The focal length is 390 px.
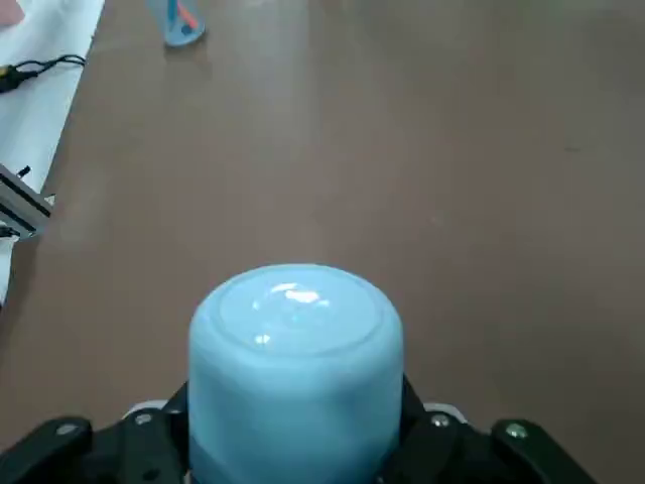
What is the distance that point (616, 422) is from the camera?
0.921 ft

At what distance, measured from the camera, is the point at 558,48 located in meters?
0.509

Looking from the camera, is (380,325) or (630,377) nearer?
(380,325)

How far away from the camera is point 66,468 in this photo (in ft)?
0.305

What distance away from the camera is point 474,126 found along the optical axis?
46.6 cm

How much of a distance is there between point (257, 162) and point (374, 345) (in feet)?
1.455

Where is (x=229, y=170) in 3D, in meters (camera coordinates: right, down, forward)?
(-0.125, -0.101, 0.513)

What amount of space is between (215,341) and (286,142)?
451 mm

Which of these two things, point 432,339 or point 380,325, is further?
point 432,339

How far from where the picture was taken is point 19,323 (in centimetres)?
44.7

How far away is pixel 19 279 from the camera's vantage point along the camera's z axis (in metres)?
0.485

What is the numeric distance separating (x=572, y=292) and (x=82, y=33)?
106.2 cm

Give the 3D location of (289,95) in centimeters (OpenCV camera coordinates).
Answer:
(-5.1, -22.5, 57.5)

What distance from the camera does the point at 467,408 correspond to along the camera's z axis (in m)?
0.306

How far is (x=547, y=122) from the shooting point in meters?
0.446

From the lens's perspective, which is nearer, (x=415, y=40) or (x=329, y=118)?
(x=329, y=118)

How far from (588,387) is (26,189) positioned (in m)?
0.648

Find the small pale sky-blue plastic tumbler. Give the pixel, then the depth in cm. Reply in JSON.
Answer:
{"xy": [294, 387], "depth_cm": 9.1}
